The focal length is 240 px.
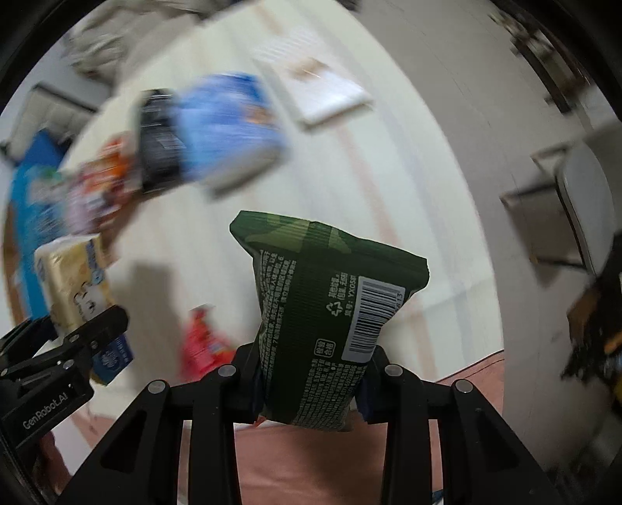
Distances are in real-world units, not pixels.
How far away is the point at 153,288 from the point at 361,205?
0.652 feet

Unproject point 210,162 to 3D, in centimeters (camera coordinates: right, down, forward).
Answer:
(-6.7, -6.8, 14.0)

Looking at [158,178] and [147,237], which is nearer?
[158,178]

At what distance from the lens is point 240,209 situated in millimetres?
170

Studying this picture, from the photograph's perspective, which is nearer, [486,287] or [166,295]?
[486,287]

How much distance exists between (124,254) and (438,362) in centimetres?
31.8

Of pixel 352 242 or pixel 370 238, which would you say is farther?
pixel 370 238

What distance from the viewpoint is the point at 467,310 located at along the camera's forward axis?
15.9 cm

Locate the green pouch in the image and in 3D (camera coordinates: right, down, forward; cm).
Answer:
(324, 314), at (0.4, 1.5, 7.2)

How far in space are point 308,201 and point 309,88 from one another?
0.09m

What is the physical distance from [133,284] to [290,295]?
0.22m

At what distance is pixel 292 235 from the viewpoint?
0.08m

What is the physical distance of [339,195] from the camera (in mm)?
160

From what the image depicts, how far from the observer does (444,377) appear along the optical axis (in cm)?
16.9

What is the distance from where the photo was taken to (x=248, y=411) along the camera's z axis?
0.209 ft

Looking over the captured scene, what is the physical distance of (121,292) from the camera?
20.2 cm

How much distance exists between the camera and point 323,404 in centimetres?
8.2

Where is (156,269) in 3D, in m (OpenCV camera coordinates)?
(-0.143, 0.005, 0.190)
